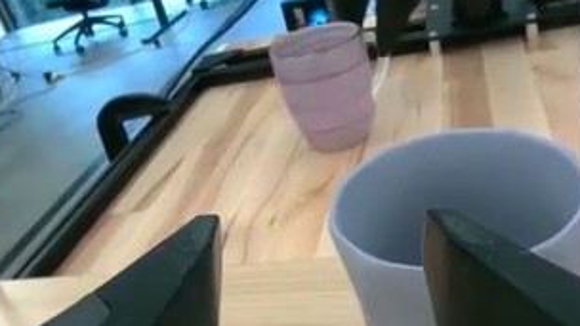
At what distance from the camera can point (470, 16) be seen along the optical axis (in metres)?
0.752

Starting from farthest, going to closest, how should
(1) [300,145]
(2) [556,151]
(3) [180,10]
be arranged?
(3) [180,10]
(1) [300,145]
(2) [556,151]

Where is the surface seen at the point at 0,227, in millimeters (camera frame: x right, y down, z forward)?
(-1239, 277, 2597)

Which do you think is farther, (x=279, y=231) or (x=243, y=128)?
(x=243, y=128)

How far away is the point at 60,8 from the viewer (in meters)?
5.142

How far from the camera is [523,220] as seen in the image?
0.249m

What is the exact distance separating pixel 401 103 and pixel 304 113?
0.132 metres

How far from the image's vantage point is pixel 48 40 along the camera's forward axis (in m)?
5.176

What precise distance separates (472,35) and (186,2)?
15.208 feet

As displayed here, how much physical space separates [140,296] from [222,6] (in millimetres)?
5035

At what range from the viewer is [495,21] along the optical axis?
737 millimetres

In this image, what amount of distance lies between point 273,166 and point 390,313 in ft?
1.291

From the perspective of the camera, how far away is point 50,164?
3085mm

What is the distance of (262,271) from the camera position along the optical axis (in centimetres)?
37.9

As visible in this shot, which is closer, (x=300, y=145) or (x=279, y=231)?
(x=279, y=231)

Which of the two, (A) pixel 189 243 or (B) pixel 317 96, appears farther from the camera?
(B) pixel 317 96

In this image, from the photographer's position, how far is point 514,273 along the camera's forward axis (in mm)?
81

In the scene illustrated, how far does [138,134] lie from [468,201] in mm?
524

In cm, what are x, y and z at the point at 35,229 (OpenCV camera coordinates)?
(-105.0, 27.4, 250.6)

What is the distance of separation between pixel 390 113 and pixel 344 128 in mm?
82

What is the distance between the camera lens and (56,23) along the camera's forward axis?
5227 mm

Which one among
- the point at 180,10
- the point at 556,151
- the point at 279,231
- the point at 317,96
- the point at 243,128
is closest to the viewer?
the point at 556,151

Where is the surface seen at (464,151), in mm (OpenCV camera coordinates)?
(71, -5, 255)
